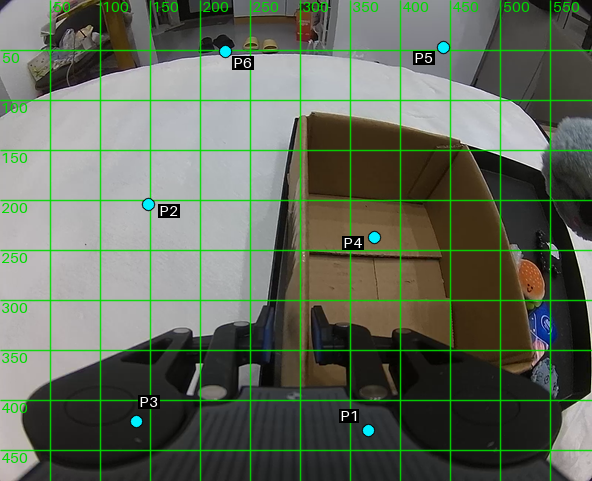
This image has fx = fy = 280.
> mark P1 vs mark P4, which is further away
Mark P4 is the farther one.
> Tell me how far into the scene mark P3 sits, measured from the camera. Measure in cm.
Approximately 4.4 cm.
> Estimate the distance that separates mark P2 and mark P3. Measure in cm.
Straight line: 28.4 cm.
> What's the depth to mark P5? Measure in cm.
107.2 cm.
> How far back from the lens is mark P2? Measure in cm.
Mark P2 sits about 28.2 cm away.
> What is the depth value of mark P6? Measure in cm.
Its depth is about 150.9 cm.
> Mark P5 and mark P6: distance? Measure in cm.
Best guess: 139.5 cm.
